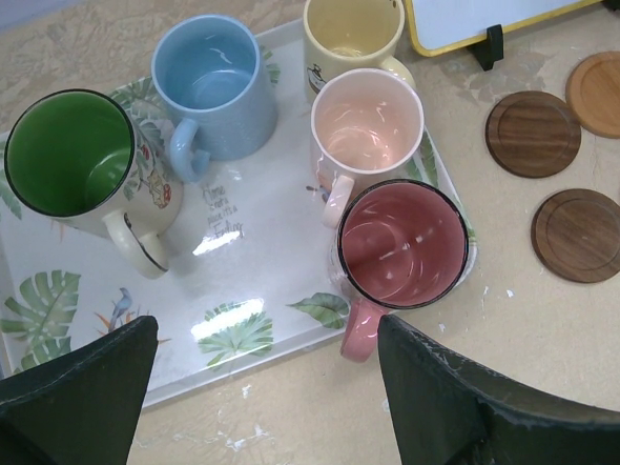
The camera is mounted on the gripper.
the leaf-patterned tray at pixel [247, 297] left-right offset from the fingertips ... left: 3 centimetres
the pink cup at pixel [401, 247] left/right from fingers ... right: 11 centimetres
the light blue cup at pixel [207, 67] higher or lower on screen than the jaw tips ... higher
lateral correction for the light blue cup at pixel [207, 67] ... left
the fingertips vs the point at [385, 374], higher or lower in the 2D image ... higher
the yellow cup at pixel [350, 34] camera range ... 39 centimetres
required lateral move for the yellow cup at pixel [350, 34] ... right
